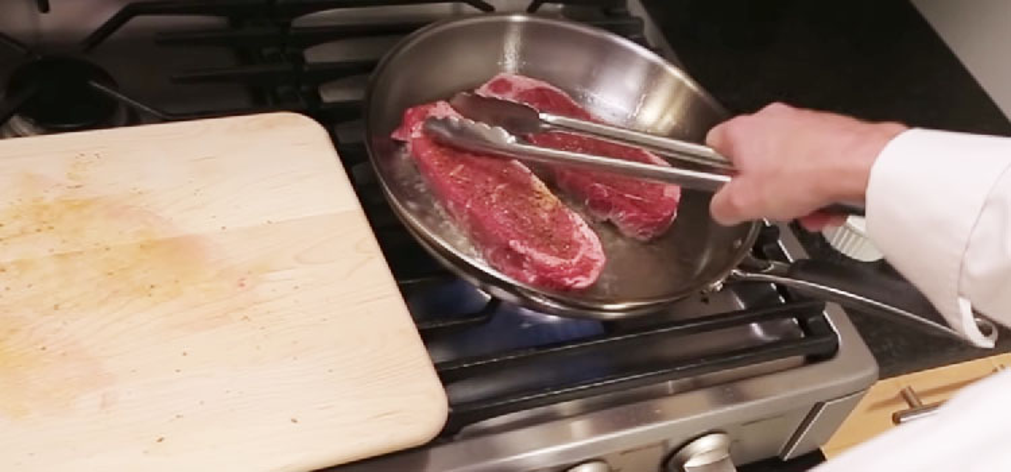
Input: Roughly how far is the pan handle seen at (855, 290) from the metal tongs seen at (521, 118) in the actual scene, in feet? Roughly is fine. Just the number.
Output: 1
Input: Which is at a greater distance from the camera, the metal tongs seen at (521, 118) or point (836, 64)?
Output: point (836, 64)
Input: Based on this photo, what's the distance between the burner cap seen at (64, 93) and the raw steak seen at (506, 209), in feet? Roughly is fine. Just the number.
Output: 1
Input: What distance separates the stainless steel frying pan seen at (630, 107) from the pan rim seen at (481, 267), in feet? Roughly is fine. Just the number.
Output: 1
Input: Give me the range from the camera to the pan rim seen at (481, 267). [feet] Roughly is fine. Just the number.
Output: 4
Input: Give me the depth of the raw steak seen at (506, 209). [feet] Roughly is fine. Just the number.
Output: 4
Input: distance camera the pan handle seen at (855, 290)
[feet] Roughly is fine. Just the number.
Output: 4
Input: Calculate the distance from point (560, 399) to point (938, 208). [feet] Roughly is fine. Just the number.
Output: 1
